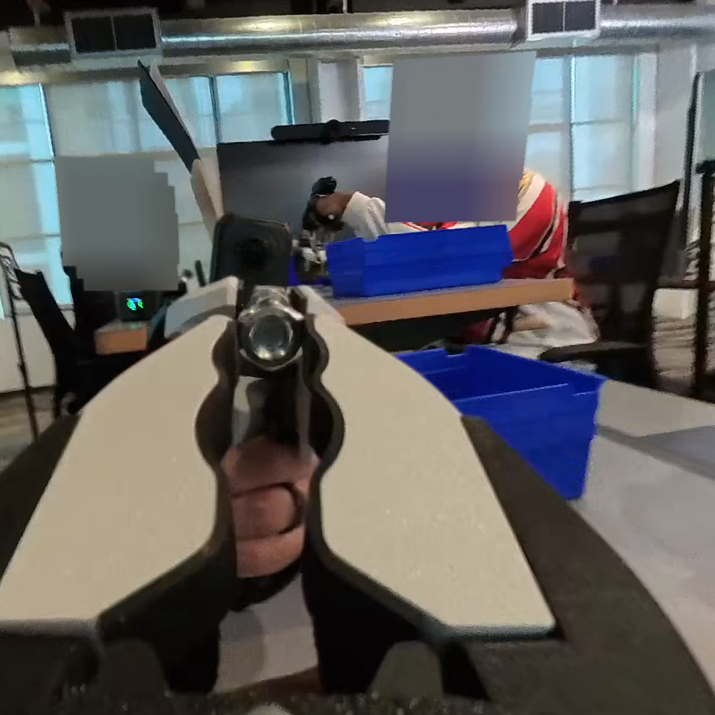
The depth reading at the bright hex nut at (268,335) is 0.141 m.
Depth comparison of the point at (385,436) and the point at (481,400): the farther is the point at (481,400).
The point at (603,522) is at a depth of 0.443 m.
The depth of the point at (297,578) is 0.372 m.
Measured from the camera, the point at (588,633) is 0.067 m away.
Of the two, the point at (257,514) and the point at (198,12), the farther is the point at (198,12).
